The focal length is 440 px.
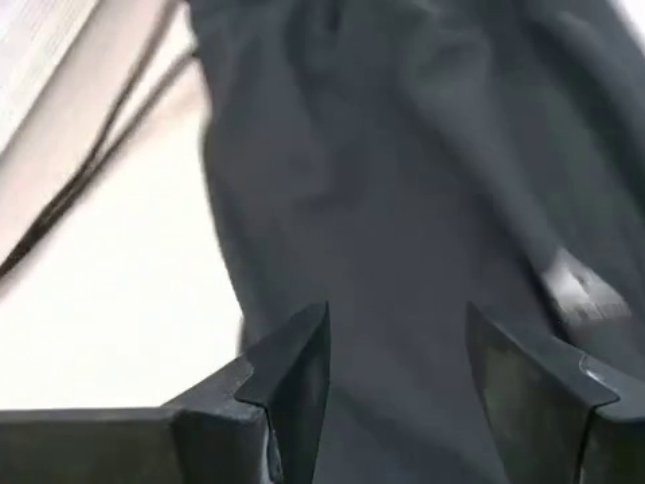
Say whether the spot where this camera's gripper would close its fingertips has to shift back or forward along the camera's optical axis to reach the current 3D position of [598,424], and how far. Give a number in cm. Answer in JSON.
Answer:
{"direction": "back", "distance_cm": 5.5}

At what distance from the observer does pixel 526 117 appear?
231 millimetres

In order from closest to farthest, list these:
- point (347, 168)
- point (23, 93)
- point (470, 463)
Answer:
point (470, 463) < point (347, 168) < point (23, 93)

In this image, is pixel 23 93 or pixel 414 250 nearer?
pixel 414 250

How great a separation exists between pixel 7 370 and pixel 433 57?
0.325m

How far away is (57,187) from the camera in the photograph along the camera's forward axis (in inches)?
13.09

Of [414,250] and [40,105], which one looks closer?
[414,250]

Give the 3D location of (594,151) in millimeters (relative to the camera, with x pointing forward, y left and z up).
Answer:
(212, -140, 47)

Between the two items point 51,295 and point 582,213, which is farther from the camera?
point 51,295

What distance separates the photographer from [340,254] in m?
0.238

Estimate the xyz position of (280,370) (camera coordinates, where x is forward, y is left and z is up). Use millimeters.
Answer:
(70, 7, -20)

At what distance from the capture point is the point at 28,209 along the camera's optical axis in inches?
13.07

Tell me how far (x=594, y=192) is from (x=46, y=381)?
32.8 cm

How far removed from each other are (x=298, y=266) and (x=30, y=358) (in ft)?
0.603

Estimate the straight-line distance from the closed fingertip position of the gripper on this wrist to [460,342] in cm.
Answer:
11.3

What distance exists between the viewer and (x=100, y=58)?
1.227 feet

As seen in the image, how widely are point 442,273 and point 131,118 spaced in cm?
25.9

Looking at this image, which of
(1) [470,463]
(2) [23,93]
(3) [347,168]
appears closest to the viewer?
(1) [470,463]

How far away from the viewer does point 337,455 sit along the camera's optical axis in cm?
20.3

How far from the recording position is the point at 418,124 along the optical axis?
0.247 meters

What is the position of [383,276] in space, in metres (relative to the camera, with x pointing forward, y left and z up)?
(0.228, -0.033, -0.018)

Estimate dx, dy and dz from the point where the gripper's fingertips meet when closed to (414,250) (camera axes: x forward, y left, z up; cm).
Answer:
(12.0, -3.0, 1.5)

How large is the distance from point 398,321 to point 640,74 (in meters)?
0.182

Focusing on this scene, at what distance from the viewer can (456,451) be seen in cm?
18.7

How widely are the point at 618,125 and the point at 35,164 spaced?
0.394 m

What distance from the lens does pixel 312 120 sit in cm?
27.1

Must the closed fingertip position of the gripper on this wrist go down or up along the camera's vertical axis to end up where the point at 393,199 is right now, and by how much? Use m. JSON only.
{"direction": "up", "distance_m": 0.044}
